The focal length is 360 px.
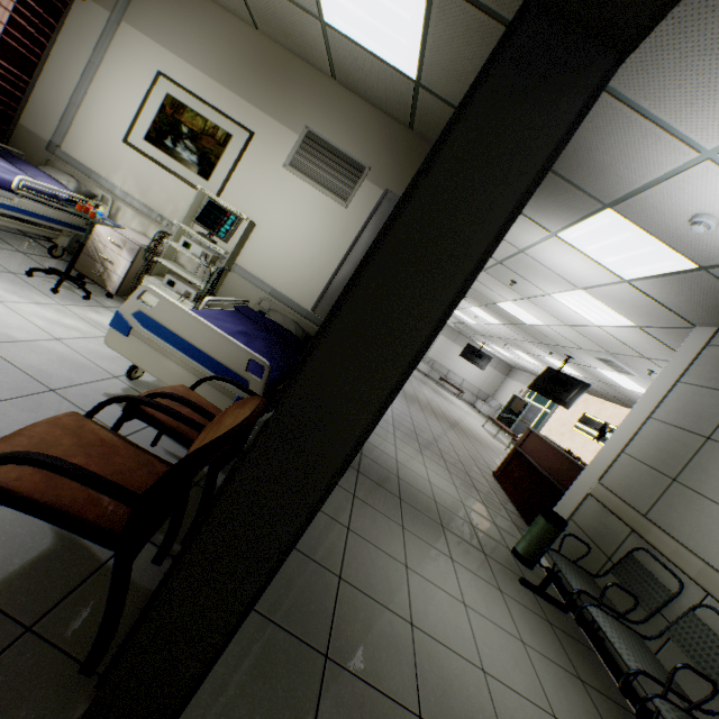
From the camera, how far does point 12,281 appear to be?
296 centimetres

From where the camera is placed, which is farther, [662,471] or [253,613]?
[662,471]

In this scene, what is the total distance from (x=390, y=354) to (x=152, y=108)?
503cm

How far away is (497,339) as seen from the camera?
49.0ft

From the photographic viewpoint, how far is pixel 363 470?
12.1ft

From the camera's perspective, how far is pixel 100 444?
4.26 feet

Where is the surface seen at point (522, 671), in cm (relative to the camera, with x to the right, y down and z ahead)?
(105, 200, 230)

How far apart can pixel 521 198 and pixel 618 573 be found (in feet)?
12.9

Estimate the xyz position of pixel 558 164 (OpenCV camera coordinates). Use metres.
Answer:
(1.69, -1.65, 3.05)

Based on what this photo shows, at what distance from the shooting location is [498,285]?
7508 mm

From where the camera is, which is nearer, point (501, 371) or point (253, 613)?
point (253, 613)

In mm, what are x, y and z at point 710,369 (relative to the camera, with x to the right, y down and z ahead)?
(3637, 99, 3725)

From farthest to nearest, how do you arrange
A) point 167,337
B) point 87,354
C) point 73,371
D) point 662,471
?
point 662,471, point 87,354, point 73,371, point 167,337

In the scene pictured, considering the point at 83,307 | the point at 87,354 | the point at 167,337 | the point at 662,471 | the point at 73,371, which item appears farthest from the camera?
the point at 662,471

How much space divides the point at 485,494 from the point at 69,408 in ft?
17.6

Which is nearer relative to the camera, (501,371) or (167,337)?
(167,337)

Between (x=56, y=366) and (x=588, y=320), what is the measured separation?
7.08 meters

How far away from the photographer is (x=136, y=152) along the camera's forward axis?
13.8ft

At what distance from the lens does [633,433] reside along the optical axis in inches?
161

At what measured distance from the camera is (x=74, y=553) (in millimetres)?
1379

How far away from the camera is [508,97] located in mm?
726

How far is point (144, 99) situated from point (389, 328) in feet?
16.6

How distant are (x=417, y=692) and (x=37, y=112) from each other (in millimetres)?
6556
